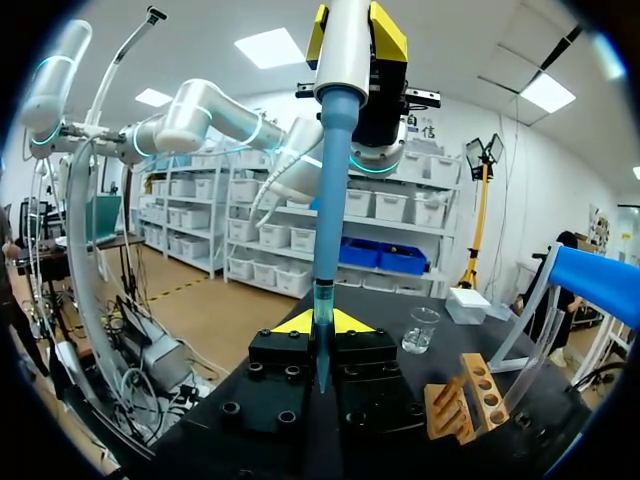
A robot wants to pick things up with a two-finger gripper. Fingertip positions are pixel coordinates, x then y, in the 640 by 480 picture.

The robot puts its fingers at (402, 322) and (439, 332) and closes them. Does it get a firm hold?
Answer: Yes

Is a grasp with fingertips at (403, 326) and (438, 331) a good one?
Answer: Yes

